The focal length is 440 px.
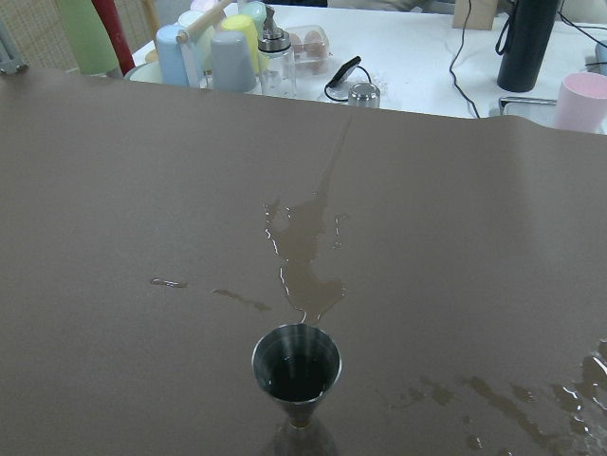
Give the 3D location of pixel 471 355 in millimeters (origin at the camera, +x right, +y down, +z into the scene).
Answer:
(135, 100, 354)

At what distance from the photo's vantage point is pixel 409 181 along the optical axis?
51.2 cm

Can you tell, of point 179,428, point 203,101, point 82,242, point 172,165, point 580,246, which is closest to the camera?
point 179,428

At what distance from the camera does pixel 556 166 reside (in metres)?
0.52

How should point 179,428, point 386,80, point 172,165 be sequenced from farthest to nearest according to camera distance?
point 386,80 → point 172,165 → point 179,428

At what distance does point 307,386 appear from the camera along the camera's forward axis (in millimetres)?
262

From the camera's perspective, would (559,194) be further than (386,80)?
No

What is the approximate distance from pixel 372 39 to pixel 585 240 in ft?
2.60

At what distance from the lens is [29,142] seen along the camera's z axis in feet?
2.02

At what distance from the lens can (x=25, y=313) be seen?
0.41 metres

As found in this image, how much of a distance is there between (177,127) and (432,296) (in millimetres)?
425

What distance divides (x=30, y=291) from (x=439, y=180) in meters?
0.45

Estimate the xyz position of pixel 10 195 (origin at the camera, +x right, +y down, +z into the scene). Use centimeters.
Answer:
(-35.7, -4.3, 53.5)

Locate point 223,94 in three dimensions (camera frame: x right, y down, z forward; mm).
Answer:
(-125, -211, 686)

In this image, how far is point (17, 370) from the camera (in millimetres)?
366

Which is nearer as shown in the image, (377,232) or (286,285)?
(286,285)

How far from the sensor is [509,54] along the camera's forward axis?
818 millimetres

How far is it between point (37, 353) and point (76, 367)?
41 mm

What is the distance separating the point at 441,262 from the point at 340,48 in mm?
760

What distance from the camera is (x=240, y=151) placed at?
1.888 feet

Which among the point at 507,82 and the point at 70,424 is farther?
the point at 507,82

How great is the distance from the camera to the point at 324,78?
0.92m

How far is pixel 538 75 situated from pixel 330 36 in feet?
1.61
